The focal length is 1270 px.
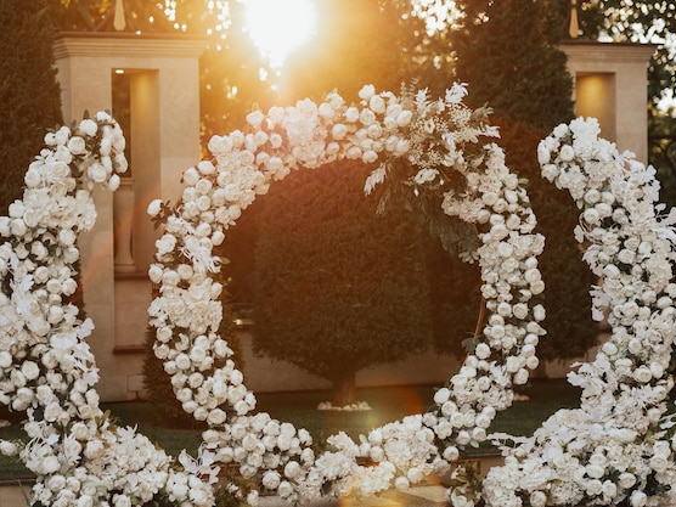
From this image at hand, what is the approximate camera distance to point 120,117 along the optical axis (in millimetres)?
16412

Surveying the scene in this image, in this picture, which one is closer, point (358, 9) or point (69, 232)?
point (69, 232)

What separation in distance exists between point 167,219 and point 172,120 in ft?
14.7

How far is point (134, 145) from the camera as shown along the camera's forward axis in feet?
37.7

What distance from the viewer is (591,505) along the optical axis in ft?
21.8

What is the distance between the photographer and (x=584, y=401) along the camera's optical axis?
22.6 feet

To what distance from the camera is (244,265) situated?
14643mm

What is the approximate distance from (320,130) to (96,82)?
14.4 feet

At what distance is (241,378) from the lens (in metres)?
6.43

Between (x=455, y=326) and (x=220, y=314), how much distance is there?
437cm

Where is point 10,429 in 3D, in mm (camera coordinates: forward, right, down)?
(9075, -2335, 1256)

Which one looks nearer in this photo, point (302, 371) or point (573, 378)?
point (573, 378)

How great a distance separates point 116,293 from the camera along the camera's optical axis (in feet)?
35.7

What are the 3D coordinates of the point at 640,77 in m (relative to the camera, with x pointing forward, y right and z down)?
(12.03, 2.86, -1.67)

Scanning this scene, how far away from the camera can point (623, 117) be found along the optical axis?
11.9 m

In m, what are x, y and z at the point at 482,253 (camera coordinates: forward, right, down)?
(6.91, 0.78, 0.00)

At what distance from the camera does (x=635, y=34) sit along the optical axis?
49.1 ft

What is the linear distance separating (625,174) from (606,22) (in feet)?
30.0

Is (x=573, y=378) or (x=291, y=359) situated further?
(x=291, y=359)

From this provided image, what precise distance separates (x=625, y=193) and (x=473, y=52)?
4.20m

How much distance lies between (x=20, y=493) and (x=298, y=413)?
359cm
